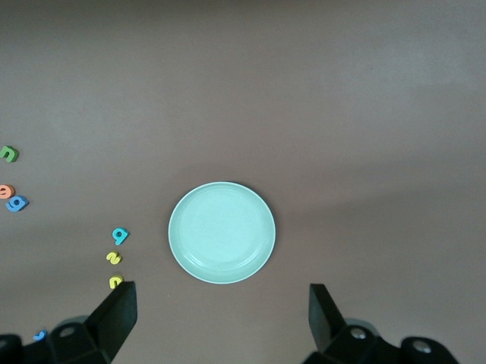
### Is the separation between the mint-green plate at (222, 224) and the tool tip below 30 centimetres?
no

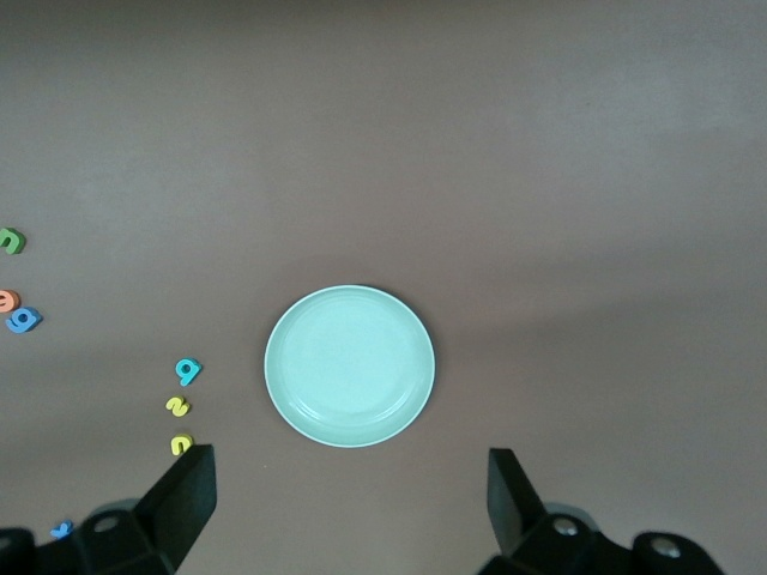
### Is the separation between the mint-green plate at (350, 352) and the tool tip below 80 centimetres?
yes

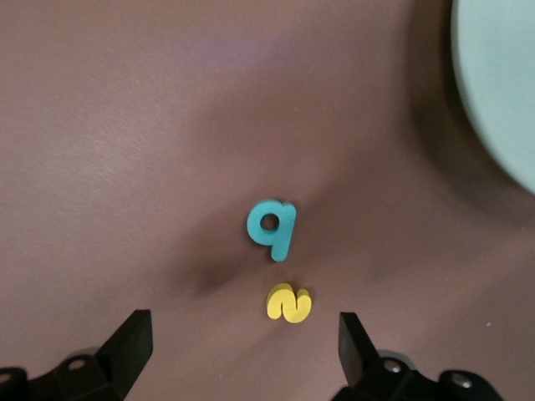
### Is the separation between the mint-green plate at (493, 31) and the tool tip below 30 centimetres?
yes

